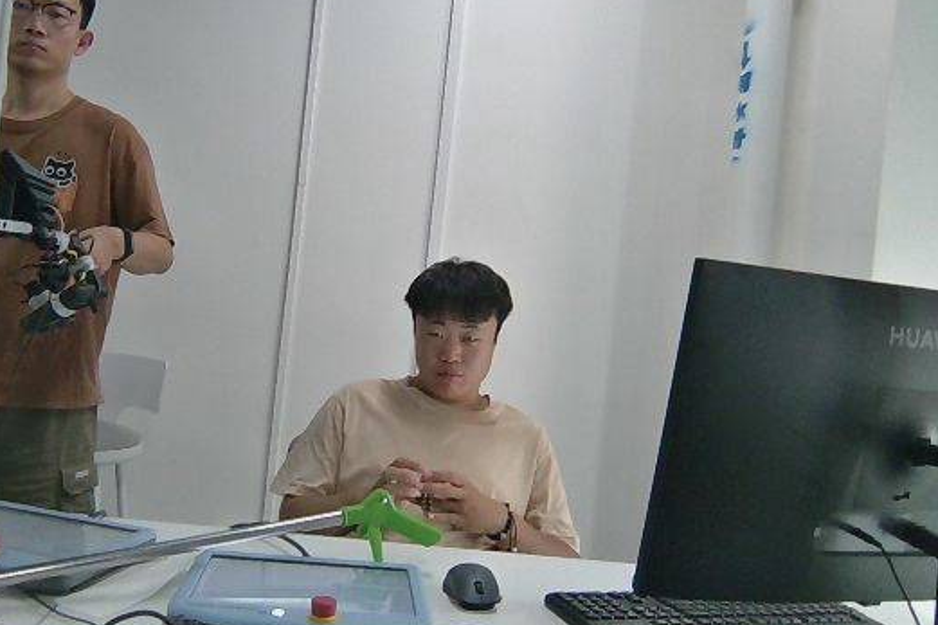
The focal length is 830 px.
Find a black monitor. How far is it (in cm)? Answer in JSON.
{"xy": [802, 418], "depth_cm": 78.2}
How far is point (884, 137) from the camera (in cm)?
191.9
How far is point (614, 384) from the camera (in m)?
2.599
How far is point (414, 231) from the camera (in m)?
2.587
